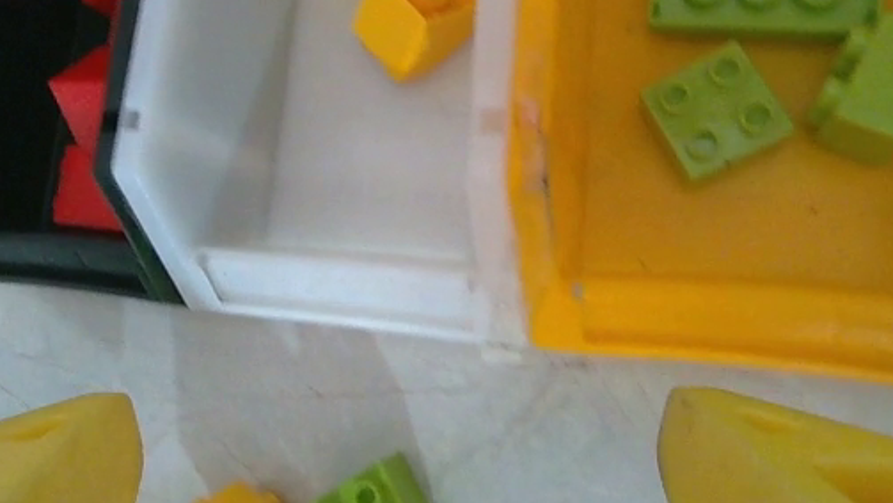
Sideways bump of the lime green plastic brick seen at (716, 112) with the gripper: trailing edge is right or left, camera view?
left
If this image is rotated 90 degrees clockwise, would the green lego seen at (874, 107) end up below or above the gripper?
below
From the camera's view, to catch the green lego seen at (874, 107) before it topples sideways into the lime green plastic brick seen at (716, 112), put the support on its left or right side?
left
Which side should I shove the orange-yellow container seen at (806, 260) from, left or right, so it slides out of the frame across the closer side edge?
left
